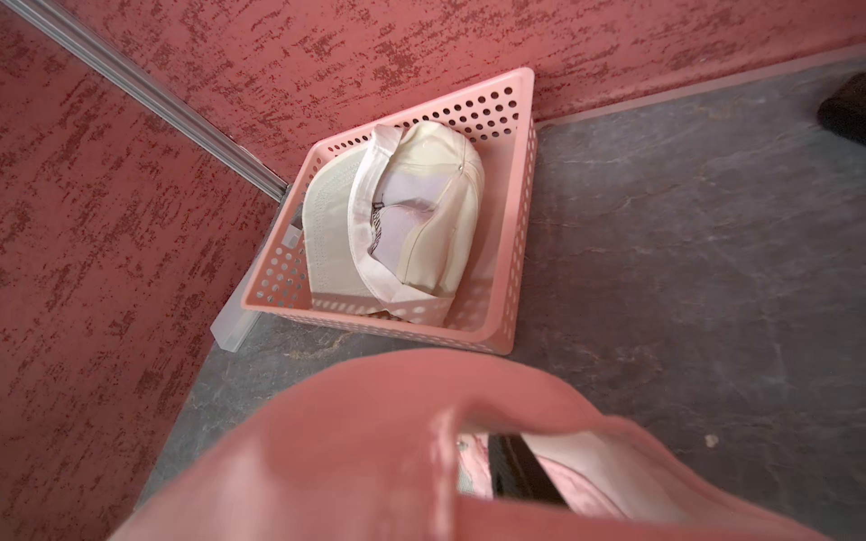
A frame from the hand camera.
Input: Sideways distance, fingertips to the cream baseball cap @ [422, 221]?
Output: Looks like 0.007 m left.
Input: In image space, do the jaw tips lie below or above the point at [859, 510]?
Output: In the photo, the jaw tips are above the point at [859, 510].
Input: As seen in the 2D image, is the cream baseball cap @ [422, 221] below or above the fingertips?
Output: In the 2D image, the cream baseball cap @ [422, 221] is above the fingertips.
